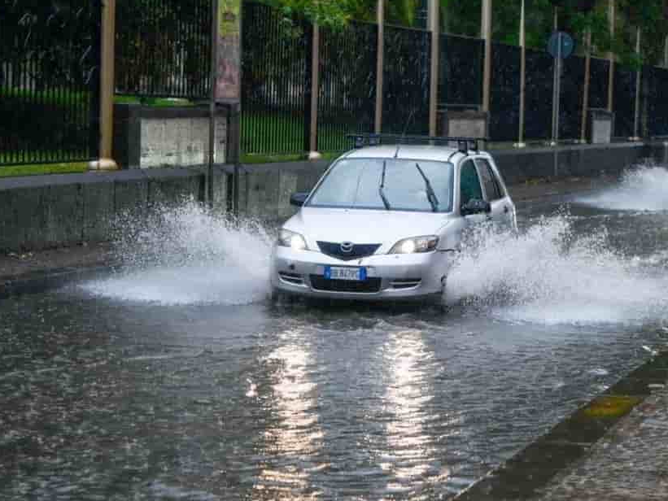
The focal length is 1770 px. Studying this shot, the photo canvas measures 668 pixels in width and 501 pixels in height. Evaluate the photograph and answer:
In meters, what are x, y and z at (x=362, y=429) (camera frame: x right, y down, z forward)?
(0.14, 0.90, 8.91)

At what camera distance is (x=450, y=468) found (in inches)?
313

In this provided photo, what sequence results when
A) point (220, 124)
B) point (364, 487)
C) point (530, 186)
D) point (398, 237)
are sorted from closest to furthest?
point (364, 487) → point (398, 237) → point (220, 124) → point (530, 186)

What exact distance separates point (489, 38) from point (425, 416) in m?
28.6

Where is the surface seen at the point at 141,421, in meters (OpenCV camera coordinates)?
(-0.98, 0.87, 9.08)

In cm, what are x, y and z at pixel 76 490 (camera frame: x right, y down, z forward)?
(-107, 100, 743)

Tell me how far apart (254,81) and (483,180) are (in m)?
8.25

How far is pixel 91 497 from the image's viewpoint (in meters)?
7.31

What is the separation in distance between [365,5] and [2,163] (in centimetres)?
3634

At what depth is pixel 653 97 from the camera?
5354cm

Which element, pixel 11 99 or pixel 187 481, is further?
pixel 11 99

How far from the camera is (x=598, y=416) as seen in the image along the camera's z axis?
9294mm

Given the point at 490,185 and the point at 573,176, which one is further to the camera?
the point at 573,176

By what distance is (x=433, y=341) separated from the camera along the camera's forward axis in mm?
12540

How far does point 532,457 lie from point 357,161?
327 inches

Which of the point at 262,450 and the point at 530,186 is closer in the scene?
the point at 262,450

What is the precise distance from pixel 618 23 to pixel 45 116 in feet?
105

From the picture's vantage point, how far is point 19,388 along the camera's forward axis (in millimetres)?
10134

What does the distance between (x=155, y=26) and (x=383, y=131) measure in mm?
9619

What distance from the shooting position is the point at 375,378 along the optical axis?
1069 cm

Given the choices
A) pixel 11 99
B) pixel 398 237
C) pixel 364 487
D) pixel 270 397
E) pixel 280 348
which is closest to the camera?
pixel 364 487

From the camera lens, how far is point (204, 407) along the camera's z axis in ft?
31.3

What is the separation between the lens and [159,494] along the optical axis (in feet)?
24.2
